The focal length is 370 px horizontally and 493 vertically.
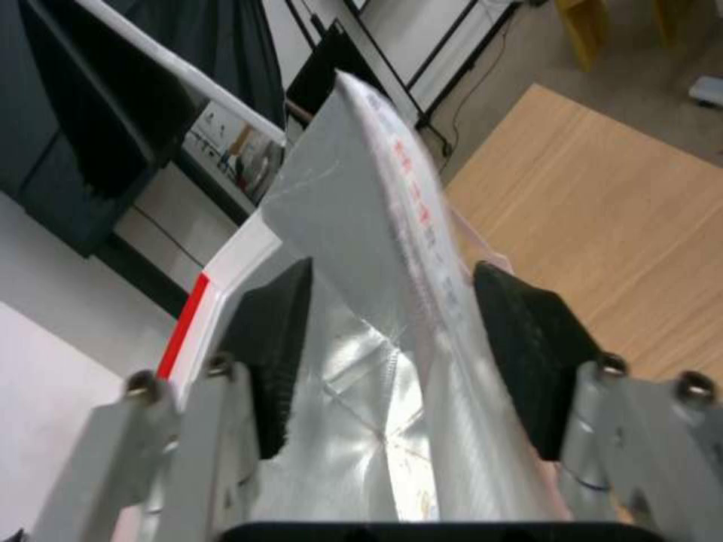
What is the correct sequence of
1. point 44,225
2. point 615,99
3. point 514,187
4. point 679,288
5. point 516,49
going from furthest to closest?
point 516,49 > point 615,99 > point 44,225 > point 514,187 > point 679,288

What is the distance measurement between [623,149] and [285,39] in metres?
2.188

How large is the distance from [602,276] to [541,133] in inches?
9.33

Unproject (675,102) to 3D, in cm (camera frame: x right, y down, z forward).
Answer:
(109.2, -45.1, 125.0)

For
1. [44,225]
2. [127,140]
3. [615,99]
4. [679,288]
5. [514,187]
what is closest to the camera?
[679,288]

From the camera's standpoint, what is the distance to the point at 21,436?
72.5 cm

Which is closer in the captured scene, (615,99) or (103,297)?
(103,297)

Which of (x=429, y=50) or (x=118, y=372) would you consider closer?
(x=118, y=372)

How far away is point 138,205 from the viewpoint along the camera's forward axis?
3.104 feet

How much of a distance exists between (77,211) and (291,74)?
1.803m

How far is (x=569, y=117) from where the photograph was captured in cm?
51.3

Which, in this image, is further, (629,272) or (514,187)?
(514,187)

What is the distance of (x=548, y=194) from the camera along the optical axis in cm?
47.6

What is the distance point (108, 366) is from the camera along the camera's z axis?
71.8 cm

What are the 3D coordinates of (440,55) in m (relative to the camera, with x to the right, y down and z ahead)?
(0.548, -1.140, 2.509)

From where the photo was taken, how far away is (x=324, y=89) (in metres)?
2.384

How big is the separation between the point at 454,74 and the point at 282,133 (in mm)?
1916

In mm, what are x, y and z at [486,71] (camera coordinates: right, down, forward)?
(823, -1007, 2384)

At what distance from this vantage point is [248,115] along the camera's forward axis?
1.002 m

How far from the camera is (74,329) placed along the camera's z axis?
700 millimetres

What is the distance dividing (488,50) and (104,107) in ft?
7.717

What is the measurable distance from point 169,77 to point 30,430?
726 millimetres

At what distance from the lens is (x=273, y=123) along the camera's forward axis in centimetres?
106.0
